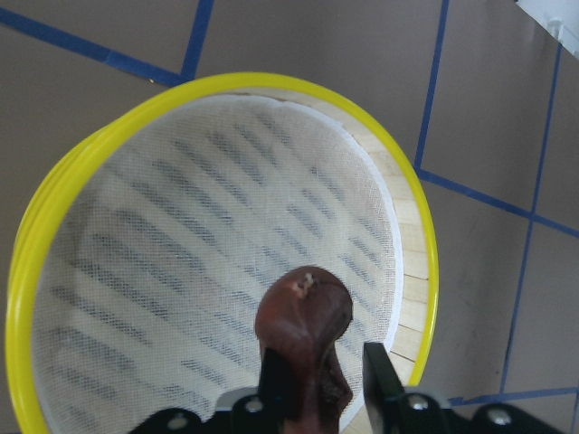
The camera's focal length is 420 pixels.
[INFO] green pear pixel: not found
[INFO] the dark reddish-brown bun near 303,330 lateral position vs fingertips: 0.3 in left
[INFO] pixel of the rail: can't see any rail
